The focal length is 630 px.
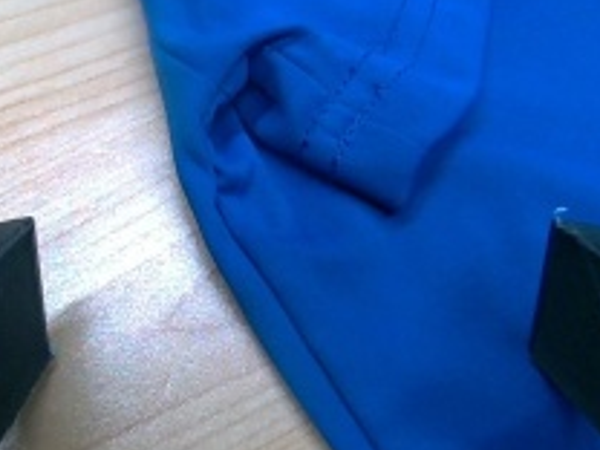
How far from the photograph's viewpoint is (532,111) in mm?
132

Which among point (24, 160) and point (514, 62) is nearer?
point (24, 160)

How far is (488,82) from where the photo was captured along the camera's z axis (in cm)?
13.4

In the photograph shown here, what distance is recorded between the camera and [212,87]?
0.385 feet

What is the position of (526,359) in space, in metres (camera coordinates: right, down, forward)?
(0.036, 0.022, 0.107)

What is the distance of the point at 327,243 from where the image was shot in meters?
0.112

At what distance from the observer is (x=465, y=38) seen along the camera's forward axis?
0.136m

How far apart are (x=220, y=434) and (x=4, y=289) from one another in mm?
40

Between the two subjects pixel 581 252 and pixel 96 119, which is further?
pixel 96 119

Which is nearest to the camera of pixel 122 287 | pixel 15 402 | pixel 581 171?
pixel 15 402

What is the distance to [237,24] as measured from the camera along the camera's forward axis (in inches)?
4.93

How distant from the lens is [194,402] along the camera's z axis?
9.8cm

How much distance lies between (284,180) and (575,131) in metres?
0.060

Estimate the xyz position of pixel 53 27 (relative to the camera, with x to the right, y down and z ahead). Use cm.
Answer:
(-5.4, -4.3, 13.0)

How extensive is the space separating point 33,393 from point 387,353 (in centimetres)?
5.7

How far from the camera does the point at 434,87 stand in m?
0.124

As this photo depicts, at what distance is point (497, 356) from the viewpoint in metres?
0.107

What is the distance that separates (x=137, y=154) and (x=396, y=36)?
0.192 feet

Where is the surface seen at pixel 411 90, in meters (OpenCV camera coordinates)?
(0.021, -0.026, 0.123)

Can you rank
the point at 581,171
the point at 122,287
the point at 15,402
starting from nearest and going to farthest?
the point at 15,402, the point at 122,287, the point at 581,171

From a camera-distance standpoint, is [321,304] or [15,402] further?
[321,304]

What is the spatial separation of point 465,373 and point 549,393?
13mm

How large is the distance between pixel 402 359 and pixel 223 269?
0.033 m
